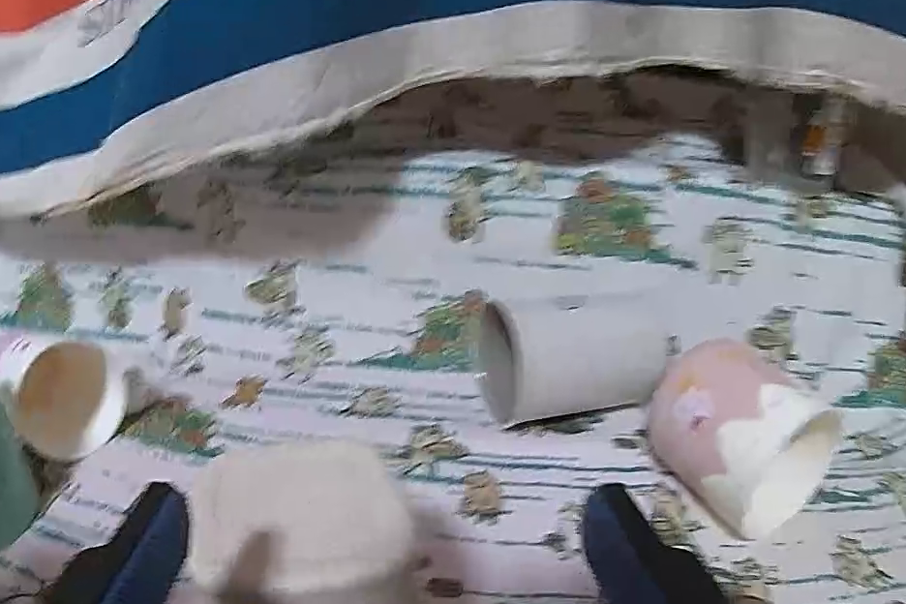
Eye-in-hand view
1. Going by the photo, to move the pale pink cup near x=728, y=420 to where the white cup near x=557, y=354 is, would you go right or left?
Left.
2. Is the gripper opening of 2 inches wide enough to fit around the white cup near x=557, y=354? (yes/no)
No.
